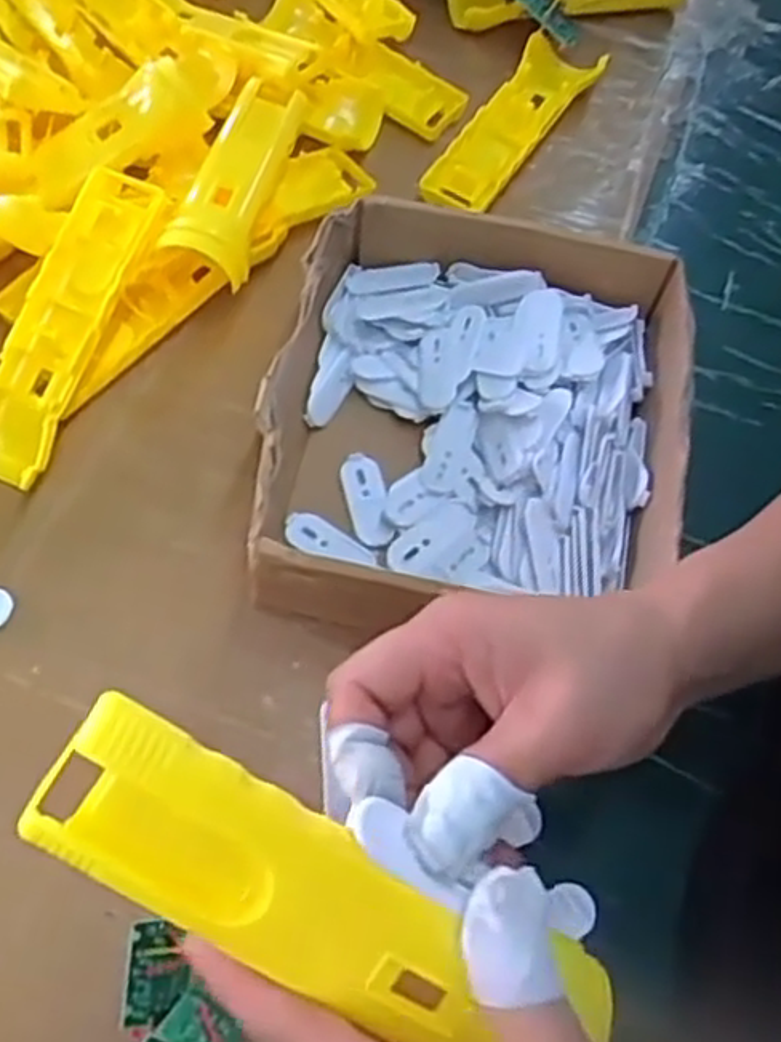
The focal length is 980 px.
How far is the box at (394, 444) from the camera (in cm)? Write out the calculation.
Endpoints: (254, 416), (690, 416)
Physical span ≈ 21.1 cm
Span in the image = 690 − 254 = 436 px
Depth = focal length × physical span / span in the image = 980 × 21.1 / 436 = 47.4 cm
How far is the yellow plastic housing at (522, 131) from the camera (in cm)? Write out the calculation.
Endpoints: (550, 41), (427, 201)
Physical span ≈ 12.8 cm
Span in the image = √((550 − 427)² + (201 − 41)²) = 202 px
Depth = focal length × physical span / span in the image = 980 × 12.8 / 202 = 62.1 cm
